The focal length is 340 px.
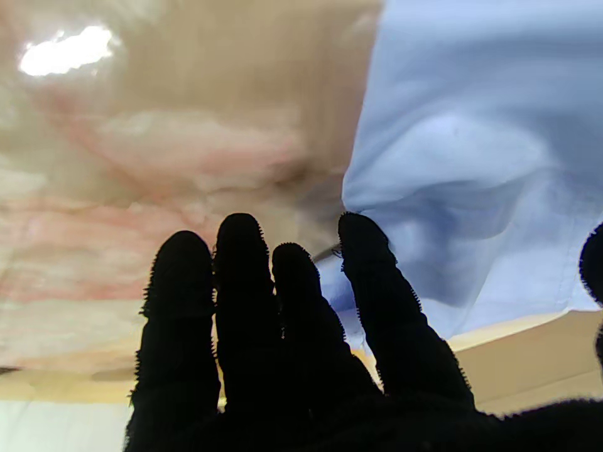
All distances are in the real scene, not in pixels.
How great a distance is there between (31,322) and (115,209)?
8.22 inches

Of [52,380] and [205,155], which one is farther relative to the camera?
[52,380]

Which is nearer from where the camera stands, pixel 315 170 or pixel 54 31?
pixel 54 31

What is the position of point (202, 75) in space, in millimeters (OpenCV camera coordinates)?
(-28, -44, 102)

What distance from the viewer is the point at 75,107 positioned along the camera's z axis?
4.38 inches

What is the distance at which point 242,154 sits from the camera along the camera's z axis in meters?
0.131

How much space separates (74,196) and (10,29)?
7.4cm

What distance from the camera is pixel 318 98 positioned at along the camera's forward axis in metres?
0.110

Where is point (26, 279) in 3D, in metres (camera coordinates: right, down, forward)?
(-0.163, 0.032, 0.222)

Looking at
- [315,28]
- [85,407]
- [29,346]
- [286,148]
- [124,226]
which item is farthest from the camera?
[85,407]

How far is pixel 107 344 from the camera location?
371 mm

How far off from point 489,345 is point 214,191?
40.4 centimetres

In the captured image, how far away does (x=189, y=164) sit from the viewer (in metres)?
0.135

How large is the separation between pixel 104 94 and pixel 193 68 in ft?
0.096

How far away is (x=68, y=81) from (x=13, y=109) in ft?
0.076

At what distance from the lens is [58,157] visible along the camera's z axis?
0.131 m

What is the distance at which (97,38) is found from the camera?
3.66 inches

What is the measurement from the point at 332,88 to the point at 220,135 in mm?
42

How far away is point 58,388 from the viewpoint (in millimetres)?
536

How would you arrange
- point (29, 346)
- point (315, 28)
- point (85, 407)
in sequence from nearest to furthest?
point (315, 28) < point (29, 346) < point (85, 407)

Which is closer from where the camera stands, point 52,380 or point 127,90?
point 127,90

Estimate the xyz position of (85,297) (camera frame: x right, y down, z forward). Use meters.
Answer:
(-0.148, 0.050, 0.253)

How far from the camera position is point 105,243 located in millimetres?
187
